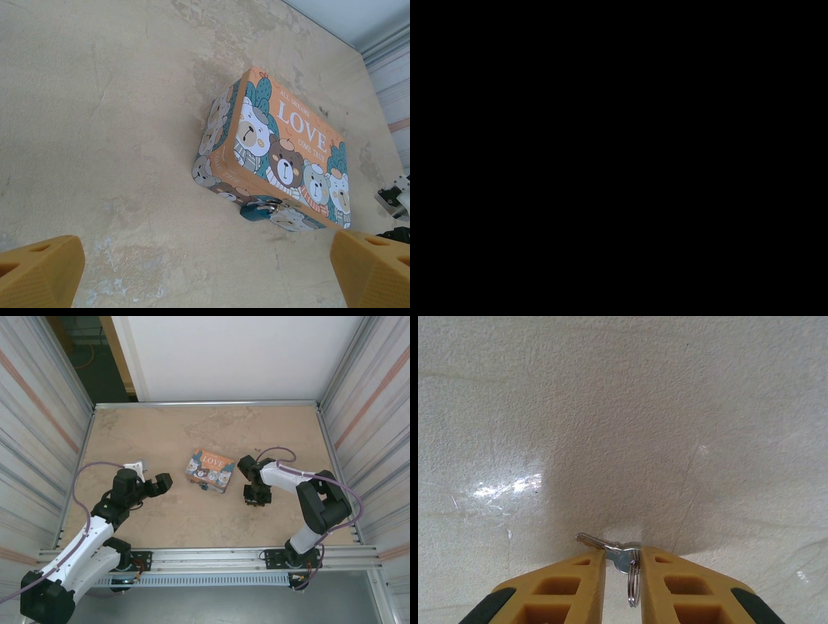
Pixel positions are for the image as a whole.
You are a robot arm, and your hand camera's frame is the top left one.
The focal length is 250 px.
the padlock seen at [259, 207] lateral side vs the fingertips: right
the padlock seen at [259, 207] forward distance from tips along the gripper's pointing direction (centimetres): 14.4
